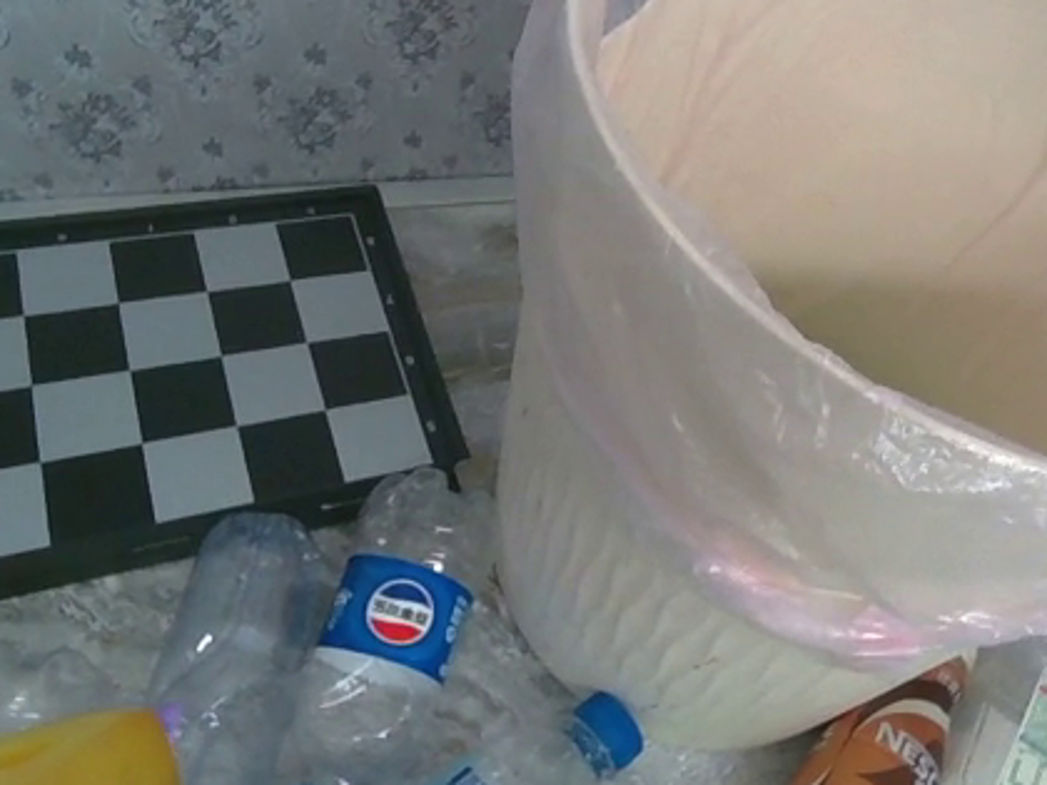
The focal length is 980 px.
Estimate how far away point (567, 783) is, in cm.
39.3
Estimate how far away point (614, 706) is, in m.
0.418
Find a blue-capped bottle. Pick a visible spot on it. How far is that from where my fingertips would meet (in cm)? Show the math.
Where the fingertips would meet: at (659, 763), depth ~ 9.3 cm
Blue-capped bottle: at (425, 537), depth ~ 41.8 cm
Forward = object depth - fingertip depth = 41.8 - 9.3 = 32.5 cm
Right of the fingertips ~ -9.5 cm
Down from the fingertips ~ 2.6 cm
Straight-line distance = sqrt(forward**2 + right**2 + down**2) = sqrt(32.5**2 + (-9.5)**2 + 2.6**2) = 34.0 cm
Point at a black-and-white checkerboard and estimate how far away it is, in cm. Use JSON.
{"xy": [66, 392], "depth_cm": 43.2}
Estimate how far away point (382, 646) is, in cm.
39.3
